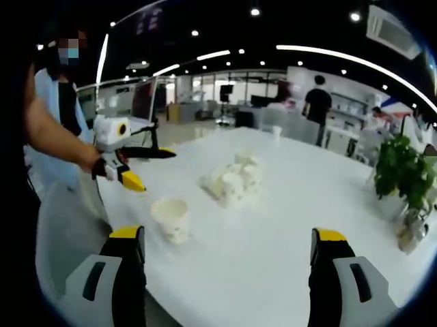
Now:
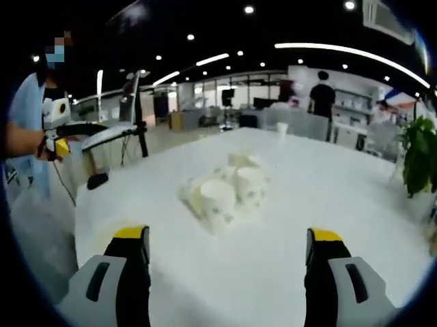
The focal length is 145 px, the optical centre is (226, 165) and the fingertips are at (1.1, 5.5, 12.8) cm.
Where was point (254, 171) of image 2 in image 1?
[255, 168]
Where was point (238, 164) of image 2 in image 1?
[243, 163]
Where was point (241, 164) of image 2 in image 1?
[246, 163]
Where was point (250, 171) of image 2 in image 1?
[253, 168]
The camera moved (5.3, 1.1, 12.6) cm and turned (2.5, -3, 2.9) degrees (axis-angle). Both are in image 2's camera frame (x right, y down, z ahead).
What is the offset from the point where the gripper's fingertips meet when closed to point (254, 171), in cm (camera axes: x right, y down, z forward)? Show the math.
Same point in image 1: (255, 168)
Lens distortion: small
Corrected for the turn = (255, 168) rotated by (-2.5, 3, -2.9) degrees = (263, 173)
Shift in x = 263 - 254 = 9 px, too small to triangulate
Depth by eye ≈ 27.3 cm
Right of the camera = (x - centre x) × depth / focal length = (254 - 226) × 27.3 / 145 = 5.3 cm
Down from the camera = (y - centre y) × depth / focal length = (171 - 165) × 27.3 / 145 = 1.1 cm
From the fingertips = (right, down, depth) - fingertips = (5.3, 1.1, 27.3) - (1.1, 5.5, 12.8) = (4.2, -4.4, 14.5) cm
Between the fingers? no
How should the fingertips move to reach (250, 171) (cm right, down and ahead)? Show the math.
Same point in image 1: (253, 168)
Lens distortion: too large to triangulate
Depth by eye ≈ 27.0 cm
Right of the camera ≈ 4.7 cm
Down from the camera ≈ 1.2 cm
From the fingertips = (right, down, depth) - fingertips = (4.7, 1.2, 27.0) - (1.1, 5.5, 12.8) = (3.6, -4.3, 14.2) cm
Between the fingers? no
